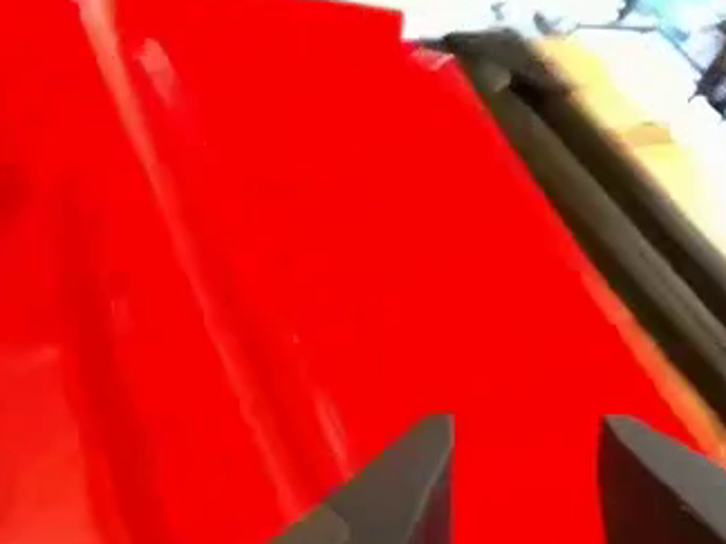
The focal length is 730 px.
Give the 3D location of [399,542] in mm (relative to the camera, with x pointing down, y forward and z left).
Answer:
(25, 65, -3)

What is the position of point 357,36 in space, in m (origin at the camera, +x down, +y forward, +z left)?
(-0.083, 0.264, 0.001)

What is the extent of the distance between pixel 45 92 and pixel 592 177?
0.29 metres

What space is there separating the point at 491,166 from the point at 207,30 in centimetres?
10.1

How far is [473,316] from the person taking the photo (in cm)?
23.2

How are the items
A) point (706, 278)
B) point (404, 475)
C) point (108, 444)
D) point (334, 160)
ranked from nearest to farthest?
point (404, 475) < point (108, 444) < point (334, 160) < point (706, 278)

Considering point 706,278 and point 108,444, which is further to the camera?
point 706,278

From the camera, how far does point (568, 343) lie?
201 mm

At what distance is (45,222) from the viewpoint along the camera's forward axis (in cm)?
27.1

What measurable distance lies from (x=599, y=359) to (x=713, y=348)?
7.31 inches

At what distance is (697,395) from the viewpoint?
335 millimetres

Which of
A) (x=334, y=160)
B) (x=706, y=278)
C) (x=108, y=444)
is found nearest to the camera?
(x=108, y=444)

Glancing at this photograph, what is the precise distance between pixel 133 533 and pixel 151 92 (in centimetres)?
12.3

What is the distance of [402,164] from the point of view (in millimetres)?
263

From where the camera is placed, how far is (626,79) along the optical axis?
533 mm

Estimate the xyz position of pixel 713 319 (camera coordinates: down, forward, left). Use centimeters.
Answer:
(2.5, 36.9, -18.8)

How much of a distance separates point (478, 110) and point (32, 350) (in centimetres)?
16.5

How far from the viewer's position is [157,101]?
0.671ft

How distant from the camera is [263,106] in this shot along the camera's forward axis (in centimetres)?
26.8

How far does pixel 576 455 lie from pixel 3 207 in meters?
0.21

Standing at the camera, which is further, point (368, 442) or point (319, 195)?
point (319, 195)

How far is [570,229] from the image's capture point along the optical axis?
389 mm
